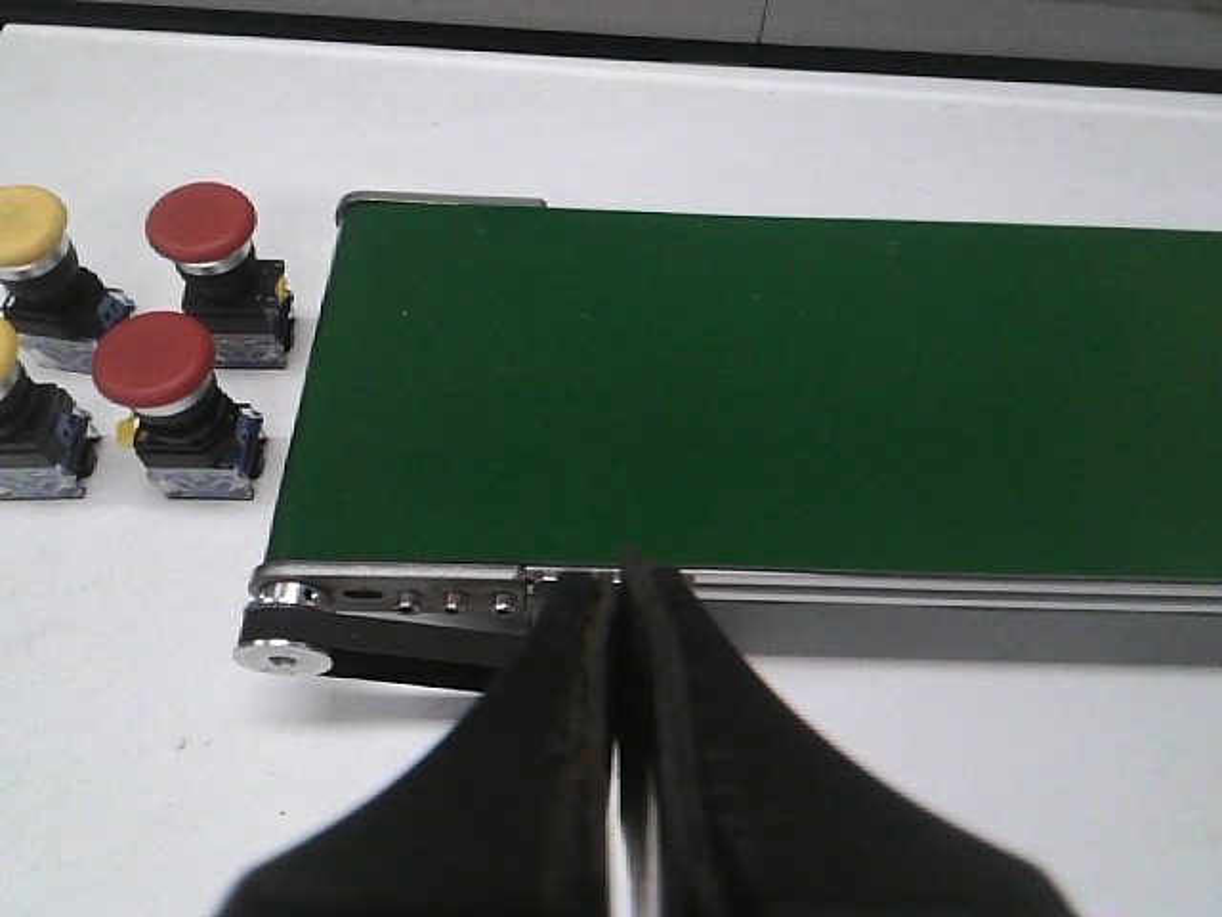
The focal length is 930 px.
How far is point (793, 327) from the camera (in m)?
0.337
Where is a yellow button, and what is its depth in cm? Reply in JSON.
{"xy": [31, 211], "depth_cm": 33.9}
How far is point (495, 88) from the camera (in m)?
0.506
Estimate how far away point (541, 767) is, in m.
0.070
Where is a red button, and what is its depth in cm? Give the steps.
Pixel: (201, 220)
Edges: (146, 222), (254, 222)
Size in pixels = 254 − 146 = 108 px
True size ≈ 3.7 cm
Distance = focal length × true size ÷ size in pixels = 930 × 3.7 ÷ 108 = 31.9 cm
